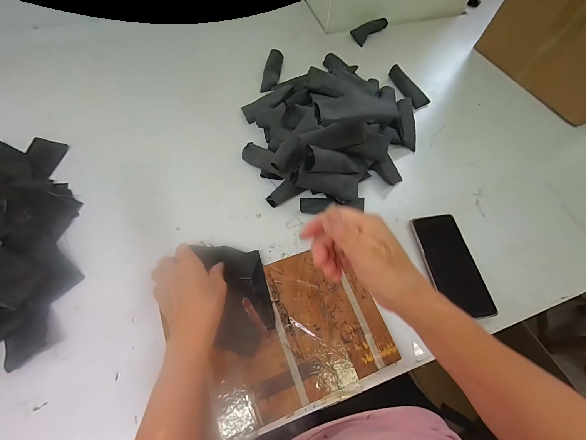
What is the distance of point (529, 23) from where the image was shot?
0.575 m

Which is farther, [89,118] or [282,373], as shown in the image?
[89,118]

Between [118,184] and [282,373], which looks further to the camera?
[118,184]

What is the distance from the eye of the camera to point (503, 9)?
0.606 meters

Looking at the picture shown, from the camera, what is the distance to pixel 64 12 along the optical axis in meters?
0.620

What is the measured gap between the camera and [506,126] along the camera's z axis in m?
0.564

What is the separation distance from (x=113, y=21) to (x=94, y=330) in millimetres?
695

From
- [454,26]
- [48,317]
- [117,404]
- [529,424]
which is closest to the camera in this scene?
[529,424]

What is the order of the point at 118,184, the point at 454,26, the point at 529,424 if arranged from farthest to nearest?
the point at 454,26 → the point at 118,184 → the point at 529,424

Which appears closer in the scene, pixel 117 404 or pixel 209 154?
pixel 117 404

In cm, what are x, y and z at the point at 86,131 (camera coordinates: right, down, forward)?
(-37.9, -16.1, 50.7)

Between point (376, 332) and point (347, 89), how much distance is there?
38.3cm

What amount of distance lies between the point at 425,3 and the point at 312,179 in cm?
68.7

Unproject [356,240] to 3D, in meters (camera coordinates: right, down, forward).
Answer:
(0.052, 0.017, 0.227)

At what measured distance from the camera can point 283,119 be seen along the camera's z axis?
1.519 ft

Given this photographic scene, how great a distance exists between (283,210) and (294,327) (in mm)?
179

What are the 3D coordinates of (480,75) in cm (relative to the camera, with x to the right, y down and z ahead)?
(42.1, -32.5, 62.0)

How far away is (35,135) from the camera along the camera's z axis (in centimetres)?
48.9

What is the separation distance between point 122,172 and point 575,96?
0.873 m

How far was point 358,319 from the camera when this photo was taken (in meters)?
0.374

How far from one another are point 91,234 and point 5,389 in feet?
0.657

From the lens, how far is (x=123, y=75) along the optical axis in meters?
0.606

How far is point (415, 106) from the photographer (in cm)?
55.8
